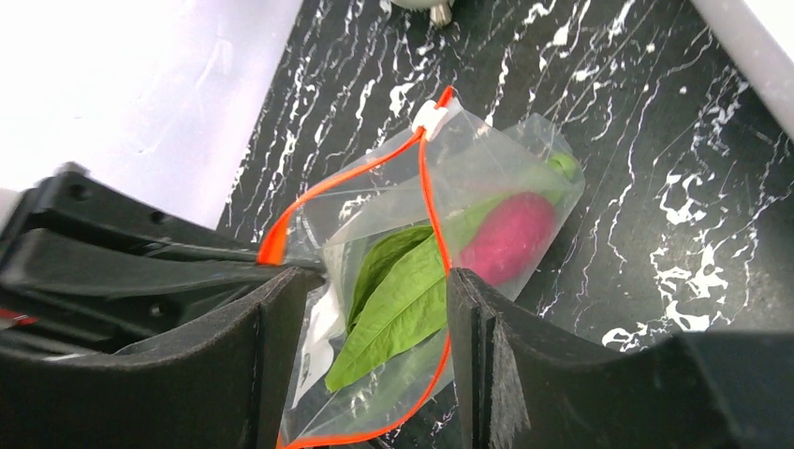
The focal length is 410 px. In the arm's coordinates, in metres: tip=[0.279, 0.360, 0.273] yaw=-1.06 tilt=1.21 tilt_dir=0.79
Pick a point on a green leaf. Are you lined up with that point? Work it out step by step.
Green leaf: pixel (375, 336)
Going straight down, the gripper lands at: (553, 305)
Error right in the picture: about -0.073 m
Error up in the picture: about -0.023 m
Picture right, in the arm's axes = (cos(yaw), sin(yaw)) = (cos(-1.06), sin(-1.06)) = (0.489, -0.872)
Picture up, in the arm's axes = (-sin(yaw), cos(yaw)) = (0.872, 0.489)
Move = error right * picture right + error up * picture up = -0.073 * (0.489, -0.872) + (-0.023) * (0.872, 0.489) = (-0.056, 0.052) m
Target = tip + move = (0.279, 0.360) + (-0.056, 0.052) = (0.223, 0.412) m
Length of the move = sqrt((-0.056)^2 + 0.052^2) = 0.076 m
Lined up (within 0.02 m)? 0.076 >= 0.02, so no
